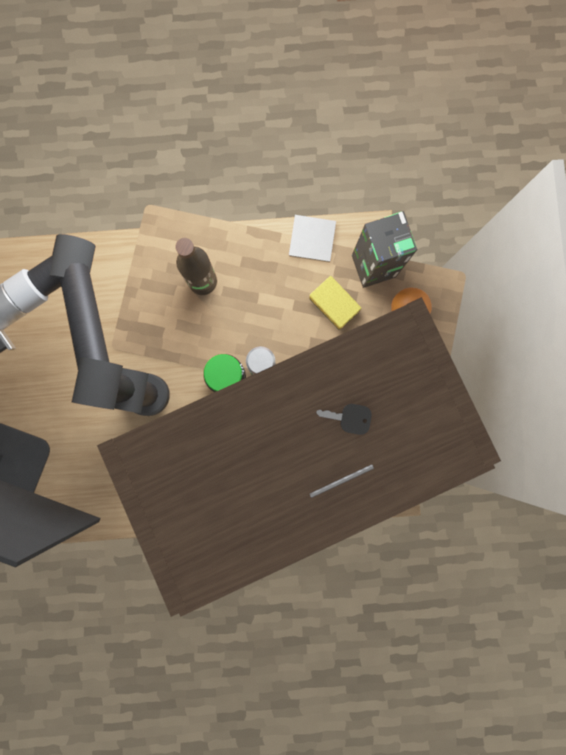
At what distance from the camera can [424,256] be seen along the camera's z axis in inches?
79.97

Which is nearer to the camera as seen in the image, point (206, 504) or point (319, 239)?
point (206, 504)

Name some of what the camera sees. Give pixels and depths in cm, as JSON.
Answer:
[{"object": "box", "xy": [383, 249], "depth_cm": 100.6}, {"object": "sponge", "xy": [334, 302], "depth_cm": 116.1}]

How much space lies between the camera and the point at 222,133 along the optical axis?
6.766 feet

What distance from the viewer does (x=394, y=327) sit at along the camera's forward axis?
52.7 centimetres

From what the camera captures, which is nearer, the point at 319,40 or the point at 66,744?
the point at 66,744

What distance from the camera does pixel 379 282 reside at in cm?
118.5

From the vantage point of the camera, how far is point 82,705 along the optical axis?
6.241ft

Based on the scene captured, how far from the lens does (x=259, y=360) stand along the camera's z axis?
1046 mm

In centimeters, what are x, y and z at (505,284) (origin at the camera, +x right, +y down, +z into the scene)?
(49.6, -20.6, 130.1)

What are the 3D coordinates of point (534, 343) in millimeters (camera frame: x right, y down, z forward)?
(508, -69, 1177)

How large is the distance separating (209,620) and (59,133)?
5.757ft

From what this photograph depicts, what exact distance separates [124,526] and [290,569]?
92.3cm

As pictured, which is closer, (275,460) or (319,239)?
(275,460)

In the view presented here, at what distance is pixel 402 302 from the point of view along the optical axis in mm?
1126

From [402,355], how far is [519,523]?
167.1cm

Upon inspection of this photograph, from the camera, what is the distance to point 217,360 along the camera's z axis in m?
1.09

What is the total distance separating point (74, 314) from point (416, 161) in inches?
60.86
